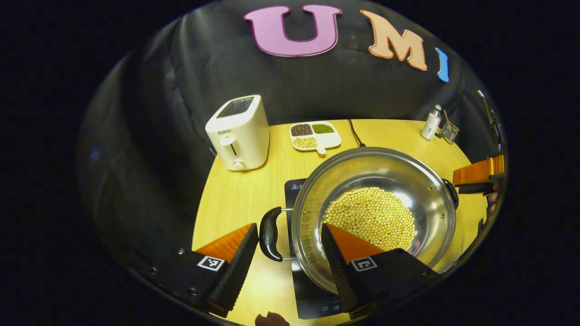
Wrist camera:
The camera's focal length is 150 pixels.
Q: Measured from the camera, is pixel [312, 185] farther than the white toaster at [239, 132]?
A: No
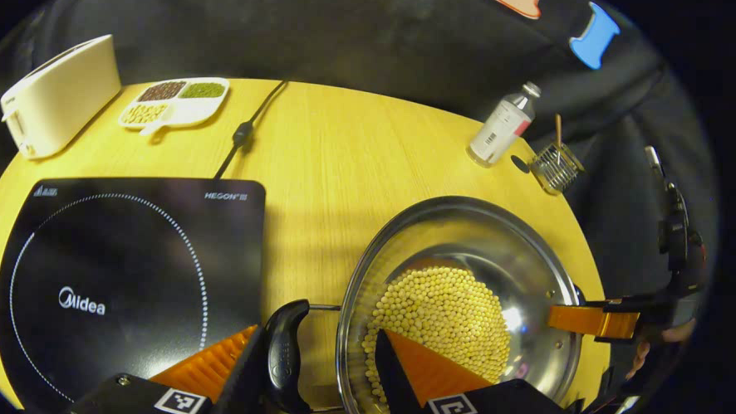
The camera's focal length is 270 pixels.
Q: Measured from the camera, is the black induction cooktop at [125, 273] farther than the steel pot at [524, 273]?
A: No
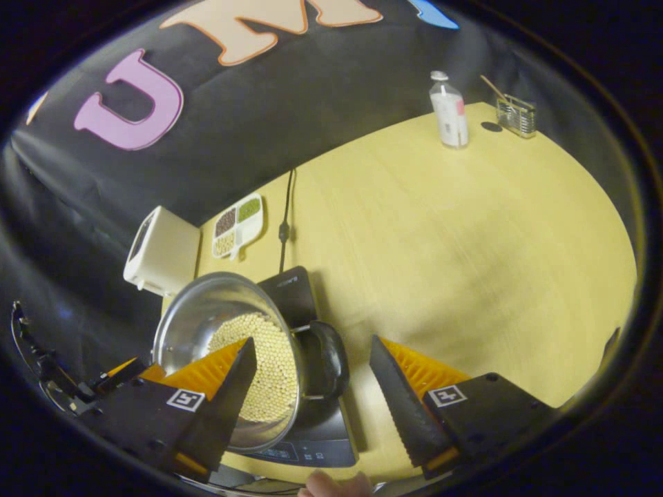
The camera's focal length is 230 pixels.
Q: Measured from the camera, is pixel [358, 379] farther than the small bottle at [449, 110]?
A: No
